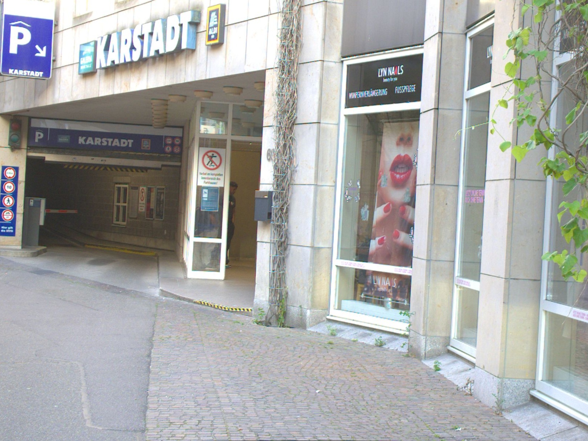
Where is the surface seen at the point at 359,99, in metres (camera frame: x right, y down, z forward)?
(0.79, -1.43, 15.00)

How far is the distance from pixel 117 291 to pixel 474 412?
10.9m

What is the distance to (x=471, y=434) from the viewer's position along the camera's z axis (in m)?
8.67

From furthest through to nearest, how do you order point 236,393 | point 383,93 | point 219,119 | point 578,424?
1. point 219,119
2. point 383,93
3. point 236,393
4. point 578,424

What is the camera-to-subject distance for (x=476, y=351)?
1161cm

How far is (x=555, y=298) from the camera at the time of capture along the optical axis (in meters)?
9.31

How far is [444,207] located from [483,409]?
316 cm

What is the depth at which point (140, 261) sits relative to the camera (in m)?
28.3

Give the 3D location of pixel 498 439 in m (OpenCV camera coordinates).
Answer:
(1.38, 1.47, 8.50)

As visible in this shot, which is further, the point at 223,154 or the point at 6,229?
the point at 6,229

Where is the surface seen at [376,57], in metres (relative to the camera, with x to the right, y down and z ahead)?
(0.96, -1.89, 14.65)

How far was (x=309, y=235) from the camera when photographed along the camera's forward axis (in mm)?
15401

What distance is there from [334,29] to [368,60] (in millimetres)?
682

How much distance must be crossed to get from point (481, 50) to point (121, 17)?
11.0 m

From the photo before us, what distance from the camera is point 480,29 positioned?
1221 centimetres

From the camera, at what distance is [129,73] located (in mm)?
21420

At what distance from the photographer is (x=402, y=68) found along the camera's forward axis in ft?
46.5

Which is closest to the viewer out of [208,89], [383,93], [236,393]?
[236,393]

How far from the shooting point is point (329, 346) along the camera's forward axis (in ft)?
44.7

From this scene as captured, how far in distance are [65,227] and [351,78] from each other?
85.3 ft

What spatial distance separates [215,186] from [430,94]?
9384 millimetres

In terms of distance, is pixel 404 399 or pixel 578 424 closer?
pixel 578 424
